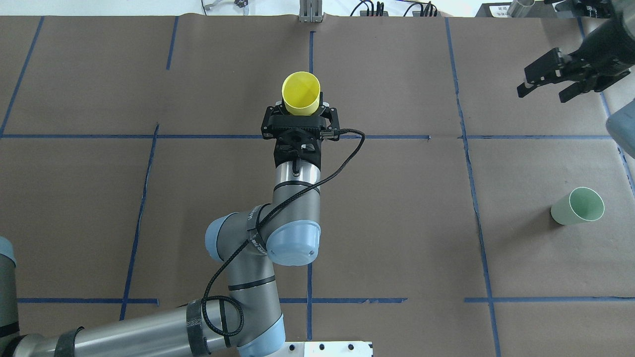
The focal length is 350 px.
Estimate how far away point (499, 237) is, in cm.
80.8
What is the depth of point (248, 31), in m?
1.019
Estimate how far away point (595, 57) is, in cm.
49.7
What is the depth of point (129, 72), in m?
0.967
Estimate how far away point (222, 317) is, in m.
0.512
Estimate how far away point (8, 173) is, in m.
0.856
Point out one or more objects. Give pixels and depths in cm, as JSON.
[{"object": "green plastic cup", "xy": [582, 204], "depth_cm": 80.4}, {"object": "aluminium frame post", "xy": [310, 11], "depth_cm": 99.2}]
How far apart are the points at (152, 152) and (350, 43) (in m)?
0.622
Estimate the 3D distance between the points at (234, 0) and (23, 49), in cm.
63.5
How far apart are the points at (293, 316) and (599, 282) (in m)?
0.687
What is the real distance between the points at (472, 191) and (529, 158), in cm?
18.4
